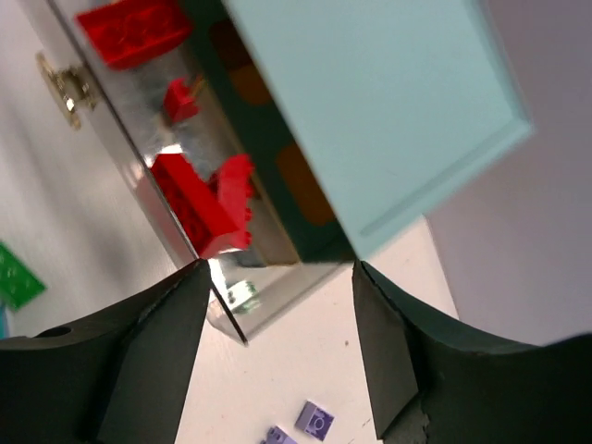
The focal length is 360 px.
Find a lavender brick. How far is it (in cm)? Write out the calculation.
Pixel: (315, 421)
Edges: (300, 413), (329, 428)
Size in pixels = √((329 − 300)² + (428 − 413)²) = 33 px
Real size ≈ 3.9 cm
Distance = focal length × real size / size in pixels = 360 × 3.9 / 33 = 42.5 cm
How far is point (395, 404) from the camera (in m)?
0.088
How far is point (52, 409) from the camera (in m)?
0.058
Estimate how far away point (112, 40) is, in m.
0.221
